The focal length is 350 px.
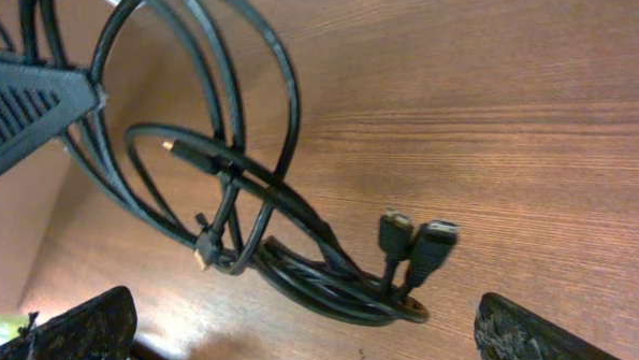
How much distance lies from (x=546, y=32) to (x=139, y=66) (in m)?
0.81

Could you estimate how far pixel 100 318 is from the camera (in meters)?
0.08

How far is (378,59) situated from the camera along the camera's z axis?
16.63 inches

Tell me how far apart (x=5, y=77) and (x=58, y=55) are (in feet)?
0.08

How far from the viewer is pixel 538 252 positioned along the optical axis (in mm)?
277

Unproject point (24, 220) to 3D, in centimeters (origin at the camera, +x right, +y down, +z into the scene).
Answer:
(-68.6, 9.5, 78.0)

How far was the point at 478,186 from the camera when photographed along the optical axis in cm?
31.7

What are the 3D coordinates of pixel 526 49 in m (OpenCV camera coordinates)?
(0.194, -0.122, 0.330)

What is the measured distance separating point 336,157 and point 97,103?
0.920 ft

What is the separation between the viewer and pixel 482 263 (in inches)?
11.66

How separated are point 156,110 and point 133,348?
439 mm

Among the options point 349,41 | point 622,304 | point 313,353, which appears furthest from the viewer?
point 349,41

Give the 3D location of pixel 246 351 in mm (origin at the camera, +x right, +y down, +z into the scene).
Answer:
(-85, 199, 399)

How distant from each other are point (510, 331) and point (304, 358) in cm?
32.0

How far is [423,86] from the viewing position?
378 millimetres

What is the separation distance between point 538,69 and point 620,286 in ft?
0.62

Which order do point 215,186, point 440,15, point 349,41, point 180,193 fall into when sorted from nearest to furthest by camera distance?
point 440,15 < point 349,41 < point 215,186 < point 180,193

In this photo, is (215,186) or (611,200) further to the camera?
(215,186)

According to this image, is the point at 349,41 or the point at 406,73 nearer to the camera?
the point at 406,73

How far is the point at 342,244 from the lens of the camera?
0.37 metres

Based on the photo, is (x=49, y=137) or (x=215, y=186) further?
(x=215, y=186)

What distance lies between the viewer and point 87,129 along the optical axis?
6.79 inches

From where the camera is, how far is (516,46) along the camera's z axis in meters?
0.34
